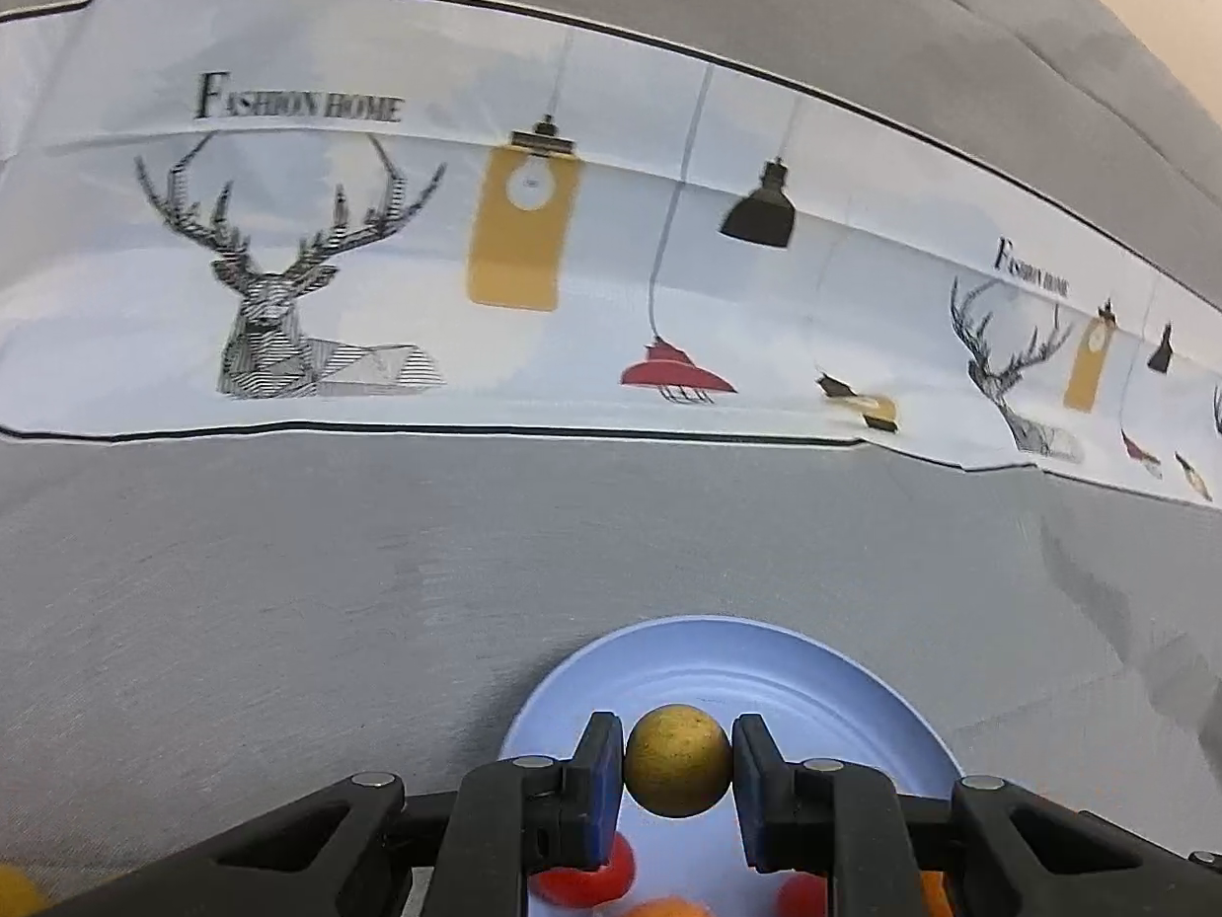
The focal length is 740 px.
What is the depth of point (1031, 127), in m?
0.52
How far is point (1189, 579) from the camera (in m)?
0.58
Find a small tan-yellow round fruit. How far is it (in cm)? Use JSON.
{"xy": [676, 759], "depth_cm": 13.1}
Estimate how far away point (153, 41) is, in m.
0.24
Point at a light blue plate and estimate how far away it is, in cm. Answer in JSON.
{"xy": [818, 702], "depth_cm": 30.9}
